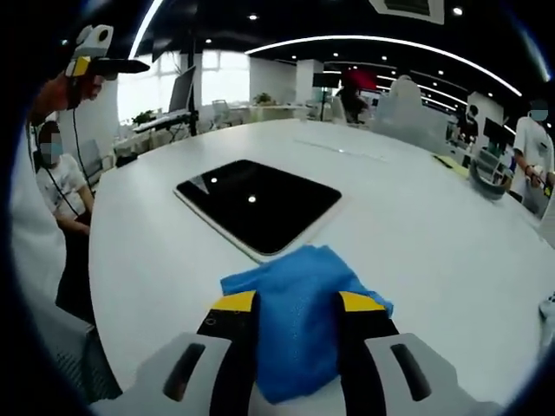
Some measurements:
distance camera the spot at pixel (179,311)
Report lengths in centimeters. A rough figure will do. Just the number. 11
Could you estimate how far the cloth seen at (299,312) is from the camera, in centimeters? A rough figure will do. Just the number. 10
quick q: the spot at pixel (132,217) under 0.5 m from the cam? yes
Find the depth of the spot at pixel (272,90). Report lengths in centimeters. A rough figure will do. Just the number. 523
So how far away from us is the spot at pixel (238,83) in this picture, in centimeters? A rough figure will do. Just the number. 431
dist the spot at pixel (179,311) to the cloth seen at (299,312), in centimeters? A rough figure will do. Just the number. 9
